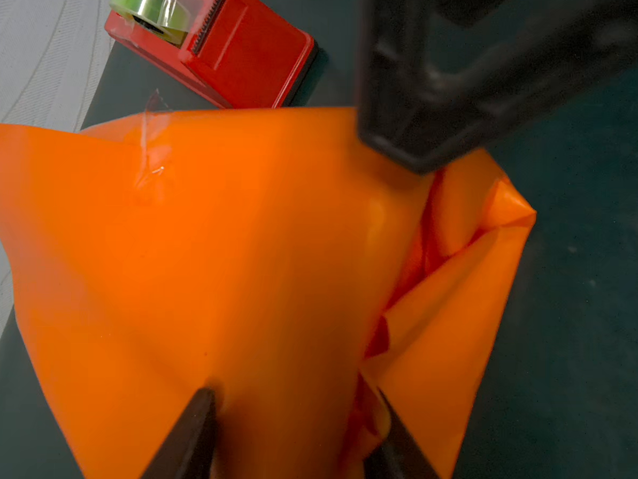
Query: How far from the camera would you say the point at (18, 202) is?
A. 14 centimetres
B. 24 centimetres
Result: A. 14 centimetres
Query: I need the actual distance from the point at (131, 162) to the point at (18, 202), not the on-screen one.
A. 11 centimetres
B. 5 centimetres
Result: B. 5 centimetres
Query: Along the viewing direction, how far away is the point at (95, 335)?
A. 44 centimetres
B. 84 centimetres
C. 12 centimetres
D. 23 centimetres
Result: C. 12 centimetres
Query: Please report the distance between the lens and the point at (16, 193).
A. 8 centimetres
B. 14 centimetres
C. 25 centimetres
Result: B. 14 centimetres
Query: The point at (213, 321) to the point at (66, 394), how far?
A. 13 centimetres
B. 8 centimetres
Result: B. 8 centimetres
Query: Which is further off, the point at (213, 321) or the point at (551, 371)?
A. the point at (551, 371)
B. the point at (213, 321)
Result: A. the point at (551, 371)
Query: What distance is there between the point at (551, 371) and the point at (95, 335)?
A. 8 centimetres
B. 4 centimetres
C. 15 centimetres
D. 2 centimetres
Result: C. 15 centimetres
